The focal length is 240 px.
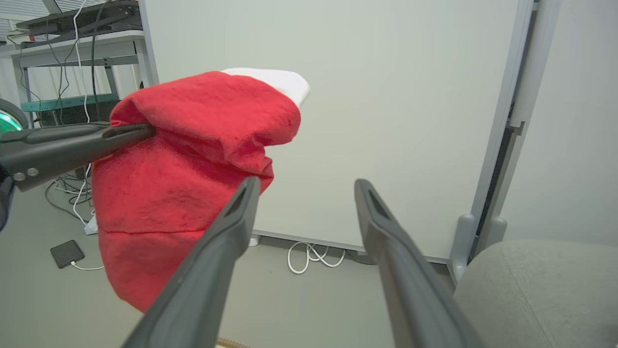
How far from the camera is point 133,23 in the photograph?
85.1cm

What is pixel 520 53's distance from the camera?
50.9 cm

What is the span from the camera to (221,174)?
15.2 cm

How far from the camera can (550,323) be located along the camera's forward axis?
0.864ft

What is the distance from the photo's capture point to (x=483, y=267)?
409 mm

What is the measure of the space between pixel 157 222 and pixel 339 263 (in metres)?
0.78

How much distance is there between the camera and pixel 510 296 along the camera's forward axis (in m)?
0.32

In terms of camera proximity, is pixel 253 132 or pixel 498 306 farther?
pixel 498 306

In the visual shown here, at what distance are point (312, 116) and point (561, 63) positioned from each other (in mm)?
582

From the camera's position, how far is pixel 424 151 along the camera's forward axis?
2.104 ft

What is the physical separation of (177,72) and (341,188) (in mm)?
623

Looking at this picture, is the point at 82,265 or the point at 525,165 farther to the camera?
the point at 82,265

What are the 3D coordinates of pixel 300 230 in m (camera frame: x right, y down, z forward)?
(-0.031, 0.199, 0.849)

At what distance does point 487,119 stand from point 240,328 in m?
0.82

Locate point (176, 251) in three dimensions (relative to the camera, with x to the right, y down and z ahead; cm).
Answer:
(-8.0, 4.7, 14.5)

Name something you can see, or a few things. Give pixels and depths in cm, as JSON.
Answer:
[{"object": "pale partition wall", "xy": [389, 96], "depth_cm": 61.3}]

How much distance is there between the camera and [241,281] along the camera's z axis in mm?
776
